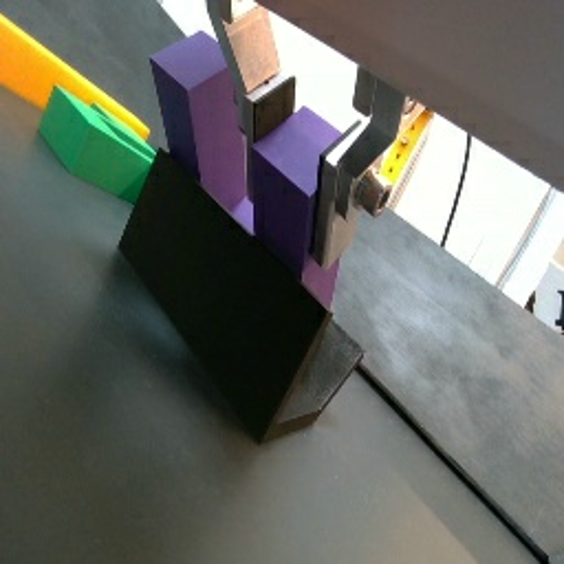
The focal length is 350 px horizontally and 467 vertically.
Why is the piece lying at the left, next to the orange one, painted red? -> It isn't red; the piece next to the orange one is green.
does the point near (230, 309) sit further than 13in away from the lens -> No.
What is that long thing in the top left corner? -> An orange-yellow bar
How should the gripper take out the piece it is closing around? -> Grip it firmly on opposite sides and lift it straight up, so it doesn't catch on the black piece in front.
